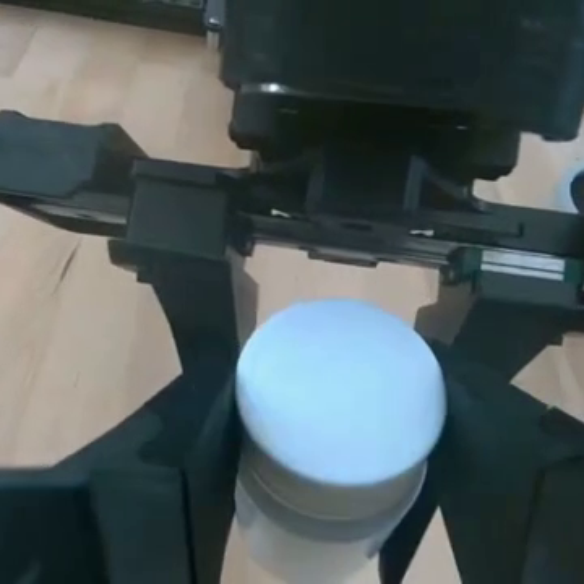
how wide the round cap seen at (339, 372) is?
34 mm

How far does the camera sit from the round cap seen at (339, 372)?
89 mm

